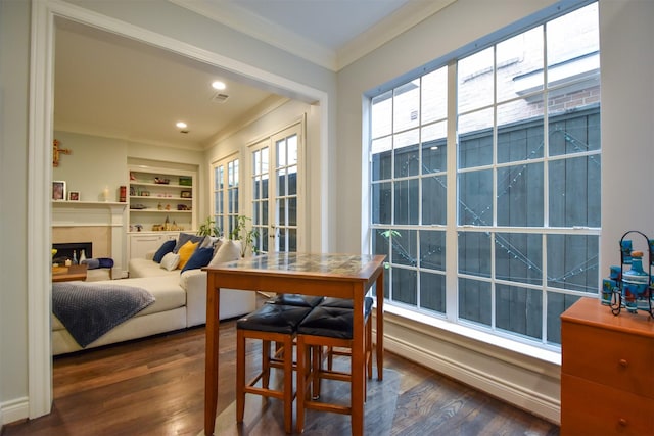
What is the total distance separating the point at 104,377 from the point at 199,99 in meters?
3.27

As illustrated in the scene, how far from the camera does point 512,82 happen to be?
6.31ft

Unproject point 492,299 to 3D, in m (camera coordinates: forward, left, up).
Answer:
(2.01, -1.12, -0.56)

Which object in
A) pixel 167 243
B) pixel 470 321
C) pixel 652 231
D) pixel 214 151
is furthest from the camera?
pixel 214 151

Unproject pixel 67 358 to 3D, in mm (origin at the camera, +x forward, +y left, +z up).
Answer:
(2363, 2073, -1129)

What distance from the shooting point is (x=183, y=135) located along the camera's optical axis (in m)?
5.67

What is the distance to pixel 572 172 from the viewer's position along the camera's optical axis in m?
1.68

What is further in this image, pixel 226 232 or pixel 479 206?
pixel 226 232

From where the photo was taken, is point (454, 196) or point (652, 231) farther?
point (454, 196)

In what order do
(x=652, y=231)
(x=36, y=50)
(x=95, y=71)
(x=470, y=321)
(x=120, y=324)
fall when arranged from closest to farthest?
(x=652, y=231) < (x=36, y=50) < (x=470, y=321) < (x=120, y=324) < (x=95, y=71)

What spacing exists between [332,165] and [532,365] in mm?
2198

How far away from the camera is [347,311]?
1.61 m

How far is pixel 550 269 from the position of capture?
5.76ft

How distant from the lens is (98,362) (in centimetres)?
229

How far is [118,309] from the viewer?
2.53m

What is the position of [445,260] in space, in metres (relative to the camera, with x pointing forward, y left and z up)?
(2.23, -0.89, -0.32)

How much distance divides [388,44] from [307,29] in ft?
2.35

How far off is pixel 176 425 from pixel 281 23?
2.91 meters

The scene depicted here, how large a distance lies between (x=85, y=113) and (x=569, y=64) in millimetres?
5870

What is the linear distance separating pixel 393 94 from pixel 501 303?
74.5 inches

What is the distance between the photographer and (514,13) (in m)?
1.76

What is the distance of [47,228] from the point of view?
5.40ft

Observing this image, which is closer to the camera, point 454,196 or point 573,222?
point 573,222
